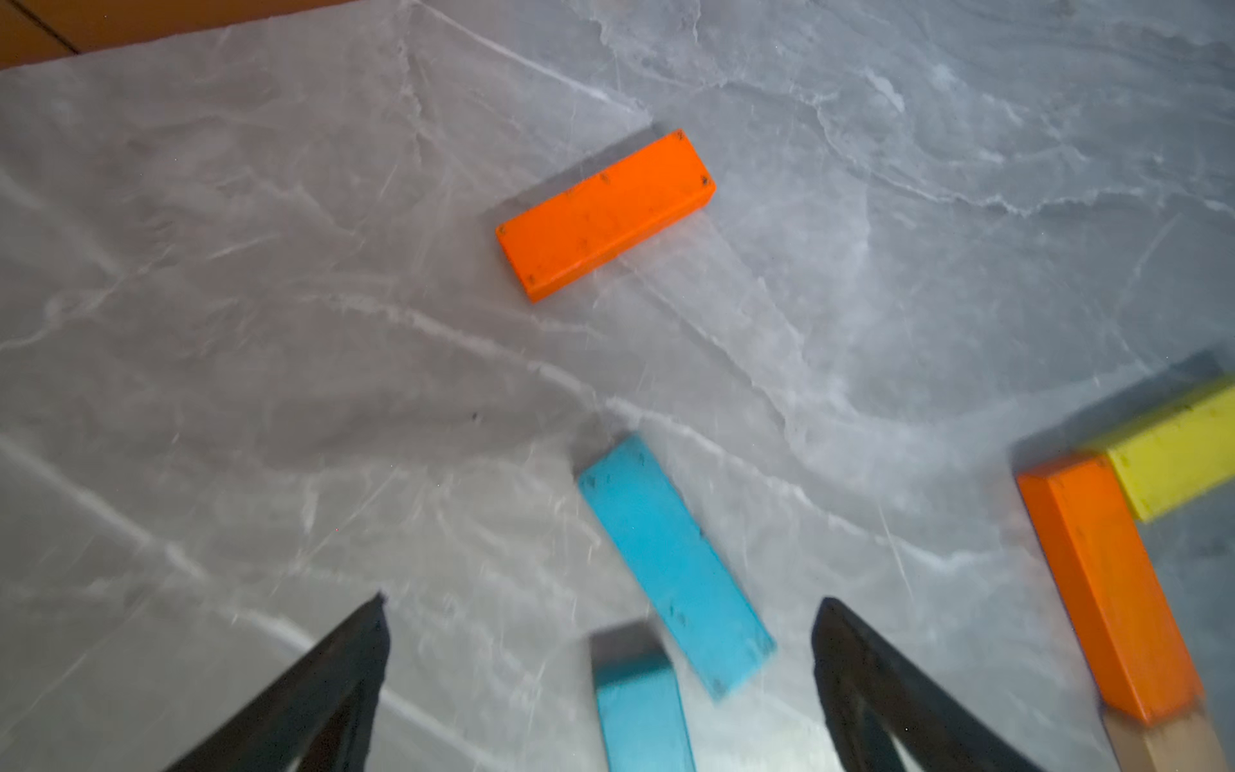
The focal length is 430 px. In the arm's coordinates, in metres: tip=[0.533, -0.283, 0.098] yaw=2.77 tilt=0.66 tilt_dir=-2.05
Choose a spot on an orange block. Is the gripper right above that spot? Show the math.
Orange block: pixel (589, 223)
Going straight down, the gripper lands at: (589, 556)
Error right in the image ≈ -0.001 m
Error up in the image ≈ 0.121 m
Image right, in the arm's axes = (cos(yaw), sin(yaw)) = (cos(2.77), sin(2.77)) = (-0.932, 0.363)
Image up, in the arm's axes = (-sin(yaw), cos(yaw)) = (-0.363, -0.932)
Move = error right × image right + error up × image up = -0.001 × (-0.932, 0.363) + 0.121 × (-0.363, -0.932) = (-0.043, -0.113) m
New position = tip + move = (0.533, -0.283) + (-0.043, -0.113) = (0.490, -0.396) m
Distance to move = √((-0.043)² + (-0.113)²) = 0.121 m
Lined up (within 0.02 m)? 0.121 ≥ 0.02, so no
